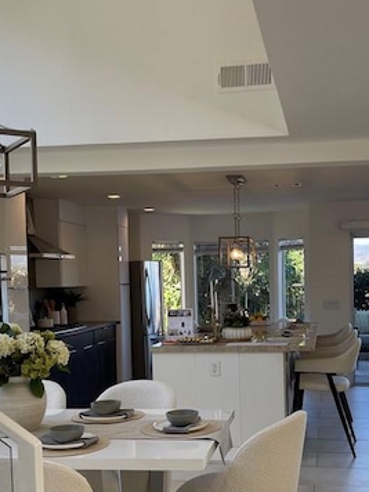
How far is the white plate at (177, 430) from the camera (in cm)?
297.3
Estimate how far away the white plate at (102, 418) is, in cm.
327.0
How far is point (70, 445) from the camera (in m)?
2.729
